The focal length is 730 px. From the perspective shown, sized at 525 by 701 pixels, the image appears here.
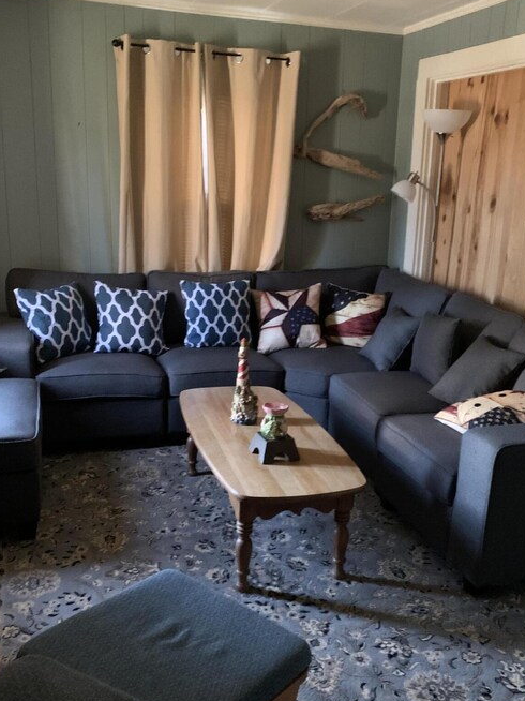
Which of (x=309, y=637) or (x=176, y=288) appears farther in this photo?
(x=176, y=288)

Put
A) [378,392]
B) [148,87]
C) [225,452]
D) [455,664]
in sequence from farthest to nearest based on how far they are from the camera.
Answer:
1. [148,87]
2. [378,392]
3. [225,452]
4. [455,664]

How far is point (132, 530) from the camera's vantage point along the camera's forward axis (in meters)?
3.04

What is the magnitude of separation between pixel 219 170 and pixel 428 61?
56.2 inches

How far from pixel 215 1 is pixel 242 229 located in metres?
1.30

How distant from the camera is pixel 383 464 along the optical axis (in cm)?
317

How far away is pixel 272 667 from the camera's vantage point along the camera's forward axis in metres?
1.66

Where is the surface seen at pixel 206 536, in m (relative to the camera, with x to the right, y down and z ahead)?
(-0.23, 0.76, 3.01)

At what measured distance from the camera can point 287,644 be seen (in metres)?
1.73

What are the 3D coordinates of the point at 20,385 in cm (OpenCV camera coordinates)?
(-112, 16, 342)

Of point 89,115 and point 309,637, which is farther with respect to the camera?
point 89,115

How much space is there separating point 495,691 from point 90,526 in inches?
66.9

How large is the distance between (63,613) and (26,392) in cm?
116

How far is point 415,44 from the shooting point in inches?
182

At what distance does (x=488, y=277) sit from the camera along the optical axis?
4.08m

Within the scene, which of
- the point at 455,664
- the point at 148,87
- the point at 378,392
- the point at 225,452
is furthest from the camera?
the point at 148,87

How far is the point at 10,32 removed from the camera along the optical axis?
412cm

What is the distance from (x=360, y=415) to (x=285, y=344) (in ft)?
3.27

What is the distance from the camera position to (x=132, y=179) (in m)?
4.43

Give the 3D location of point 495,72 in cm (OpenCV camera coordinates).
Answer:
(124, -148, 389)

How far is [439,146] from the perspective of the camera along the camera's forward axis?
4.48m

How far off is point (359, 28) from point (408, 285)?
1.70 meters

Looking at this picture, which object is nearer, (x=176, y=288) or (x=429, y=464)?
(x=429, y=464)
